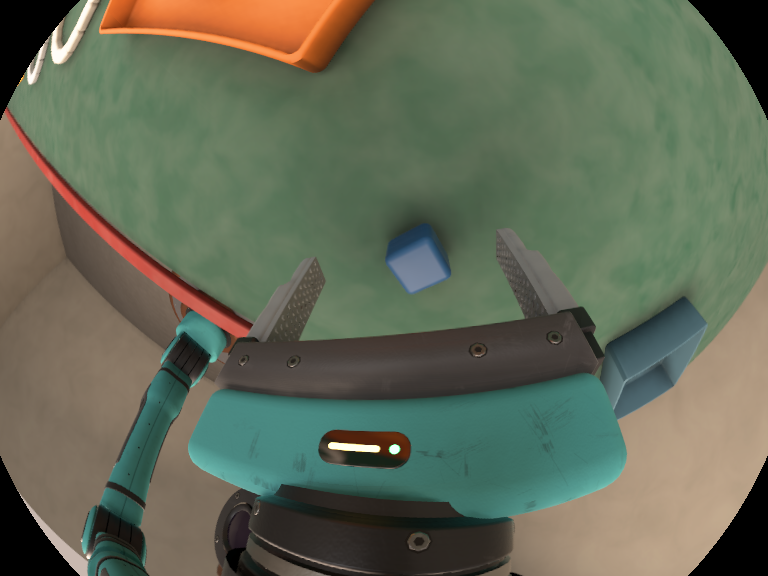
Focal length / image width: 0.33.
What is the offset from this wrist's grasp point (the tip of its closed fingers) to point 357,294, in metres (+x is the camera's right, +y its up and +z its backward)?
(-0.036, -0.025, -0.065)

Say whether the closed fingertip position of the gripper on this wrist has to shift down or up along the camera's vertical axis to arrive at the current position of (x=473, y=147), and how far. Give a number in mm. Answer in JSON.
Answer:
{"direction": "up", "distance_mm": 69}

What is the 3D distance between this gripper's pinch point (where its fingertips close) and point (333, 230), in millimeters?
63

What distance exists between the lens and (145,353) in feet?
5.770

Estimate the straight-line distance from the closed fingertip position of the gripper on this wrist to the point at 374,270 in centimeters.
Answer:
5.3

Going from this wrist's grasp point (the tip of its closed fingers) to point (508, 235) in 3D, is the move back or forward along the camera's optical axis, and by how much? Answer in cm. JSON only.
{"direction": "back", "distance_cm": 2.8}

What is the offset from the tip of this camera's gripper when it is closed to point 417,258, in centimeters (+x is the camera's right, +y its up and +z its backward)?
(0.8, -0.1, -0.4)

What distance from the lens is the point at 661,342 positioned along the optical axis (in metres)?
0.164

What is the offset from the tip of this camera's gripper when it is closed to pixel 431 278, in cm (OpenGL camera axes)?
(1.8, -1.3, -1.2)

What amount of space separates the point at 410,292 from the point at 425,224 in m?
0.047

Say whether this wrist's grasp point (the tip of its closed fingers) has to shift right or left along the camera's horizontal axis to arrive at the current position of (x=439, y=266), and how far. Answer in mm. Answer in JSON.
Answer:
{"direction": "right", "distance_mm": 22}

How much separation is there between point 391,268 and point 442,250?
3.7cm

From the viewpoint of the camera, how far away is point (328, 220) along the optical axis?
177 mm

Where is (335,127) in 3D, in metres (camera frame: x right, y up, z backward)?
(-0.031, 0.102, -0.136)

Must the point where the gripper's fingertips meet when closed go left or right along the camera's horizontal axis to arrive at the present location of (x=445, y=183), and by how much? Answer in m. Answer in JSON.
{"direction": "right", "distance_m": 0.027}

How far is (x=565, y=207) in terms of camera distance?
0.147m

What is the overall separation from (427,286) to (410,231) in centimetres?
3.9

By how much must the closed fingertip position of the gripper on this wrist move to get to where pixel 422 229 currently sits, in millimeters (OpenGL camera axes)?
(12, 18, -8)

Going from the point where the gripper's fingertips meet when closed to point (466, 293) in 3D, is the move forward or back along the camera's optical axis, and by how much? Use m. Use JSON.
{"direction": "forward", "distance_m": 0.053}

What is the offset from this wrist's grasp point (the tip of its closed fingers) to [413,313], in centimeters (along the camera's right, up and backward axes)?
(1.3, -4.2, -7.1)
